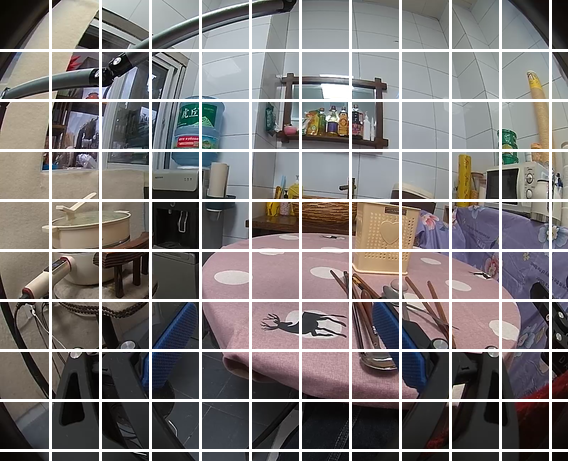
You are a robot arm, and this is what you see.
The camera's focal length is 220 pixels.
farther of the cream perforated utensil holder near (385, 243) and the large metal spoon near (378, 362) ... the cream perforated utensil holder
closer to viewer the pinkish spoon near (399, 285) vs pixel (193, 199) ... the pinkish spoon near (399, 285)
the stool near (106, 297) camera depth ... 16.0 in
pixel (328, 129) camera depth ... 51.8 in
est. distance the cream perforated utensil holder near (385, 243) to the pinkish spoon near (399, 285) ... 4.4 in
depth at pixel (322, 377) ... 6.7 in
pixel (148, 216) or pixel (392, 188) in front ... pixel (148, 216)
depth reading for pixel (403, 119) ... 48.9 in
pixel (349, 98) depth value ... 51.6 in
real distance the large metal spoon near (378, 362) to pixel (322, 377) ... 2.2 in
